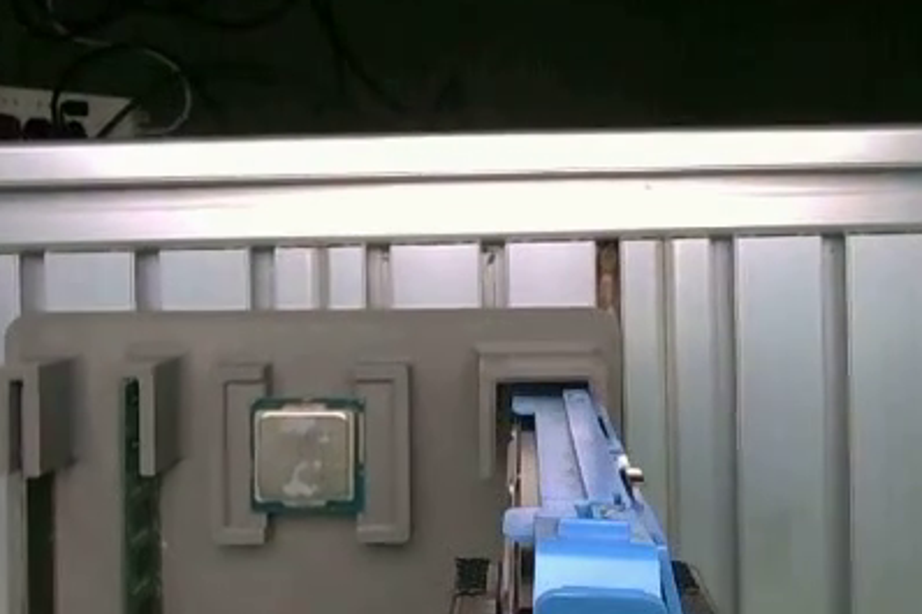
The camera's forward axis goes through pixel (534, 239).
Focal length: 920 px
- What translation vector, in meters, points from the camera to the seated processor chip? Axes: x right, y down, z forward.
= (-0.074, 0.071, 0.297)
